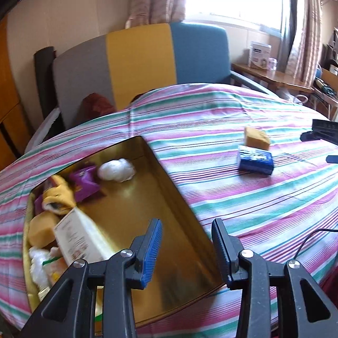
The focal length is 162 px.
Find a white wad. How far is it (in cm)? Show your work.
Position in the image: (116, 170)
Edge pixels: (114, 159), (118, 182)
Size in pixels = √((118 - 114)² + (182 - 159)²) = 23 px
Physical size ≈ 3.8 cm
Distance = focal length · physical size / size in pixels = 162 · 3.8 / 23 = 26.8 cm
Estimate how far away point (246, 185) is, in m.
0.278
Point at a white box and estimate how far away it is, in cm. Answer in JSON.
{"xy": [80, 238], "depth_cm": 15.5}
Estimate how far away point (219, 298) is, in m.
0.158
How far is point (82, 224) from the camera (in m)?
0.167
